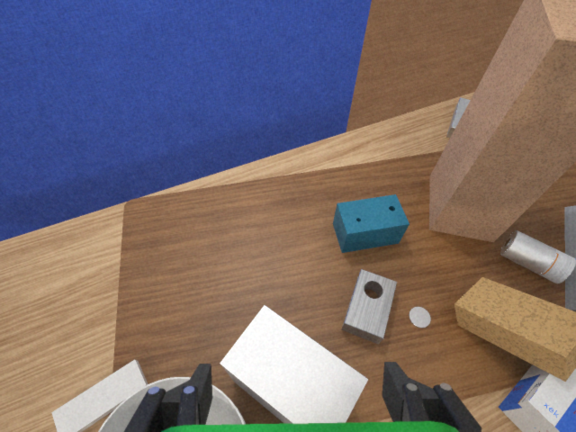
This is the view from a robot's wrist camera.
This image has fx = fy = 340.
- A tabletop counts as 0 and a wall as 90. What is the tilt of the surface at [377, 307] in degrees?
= 0
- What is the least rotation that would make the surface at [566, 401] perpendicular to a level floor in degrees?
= 90
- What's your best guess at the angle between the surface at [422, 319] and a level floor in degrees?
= 0
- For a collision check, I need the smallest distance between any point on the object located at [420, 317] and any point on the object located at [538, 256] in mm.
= 115
